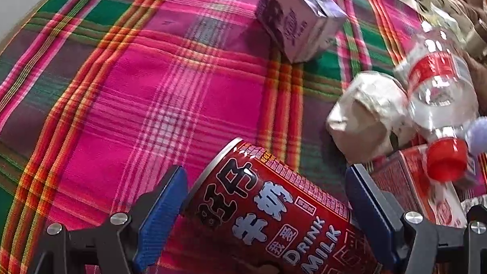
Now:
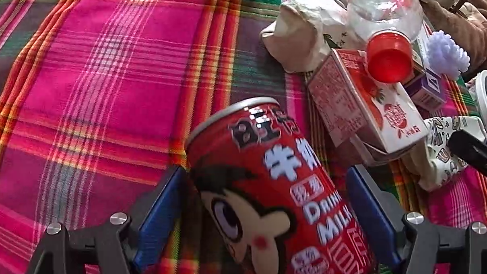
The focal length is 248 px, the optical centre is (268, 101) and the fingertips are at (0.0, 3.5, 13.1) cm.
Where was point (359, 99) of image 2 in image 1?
[419, 203]
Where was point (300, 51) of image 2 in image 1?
[367, 147]
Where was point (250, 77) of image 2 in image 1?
[316, 171]
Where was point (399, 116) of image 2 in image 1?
[446, 212]
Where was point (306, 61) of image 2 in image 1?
[370, 155]
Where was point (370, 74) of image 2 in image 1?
[427, 174]
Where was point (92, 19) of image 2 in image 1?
[141, 80]
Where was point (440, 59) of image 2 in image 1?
[481, 144]
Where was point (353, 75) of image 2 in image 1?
[415, 178]
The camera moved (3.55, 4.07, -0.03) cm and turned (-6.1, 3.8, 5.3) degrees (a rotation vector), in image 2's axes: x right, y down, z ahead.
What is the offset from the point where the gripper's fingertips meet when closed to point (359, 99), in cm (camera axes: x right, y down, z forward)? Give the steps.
Same point in image 1: (419, 203)
Lens distortion: too large to triangulate
Estimated depth ≈ 12.8 cm
Right of the camera ≈ 4.9 cm
Down from the camera ≈ -0.1 cm
Offset = (right, down, depth) - fingertips = (4.9, -0.1, 12.8) - (0.0, 3.5, 13.1) = (4.9, -3.6, -0.3) cm
Between the fingers? no
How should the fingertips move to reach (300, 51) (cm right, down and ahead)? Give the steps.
Same point in image 1: (367, 147)
Lens distortion: small
Without the rotation = (367, 147) rotated by (6.1, -3.8, -5.3) degrees = (350, 111)
Disparity in y = 111 - 51 = 60 px
Pixels from centre = 111 - 101 = 10 px
Depth = (focal length × move down - pixels from centre × move ahead) / disparity = (248 × 4.07 - 10 × (-0.03)) / 60 = (1009.36 - (-0.3)) / 60 = 1009.66 / 60 = 16.8 cm
Right of the camera = (x - centre x) × depth / focal length = (300 - 268) × 16.8 / 248 = 2.2 cm
Down from the camera = (y - centre y) × depth / focal length = (51 - 101) × 16.8 / 248 = -3.4 cm
Offset = (right, down, depth) - fingertips = (2.2, -3.4, 16.8) - (0.0, 3.5, 13.1) = (2.2, -6.9, 3.7) cm
Between the fingers? no
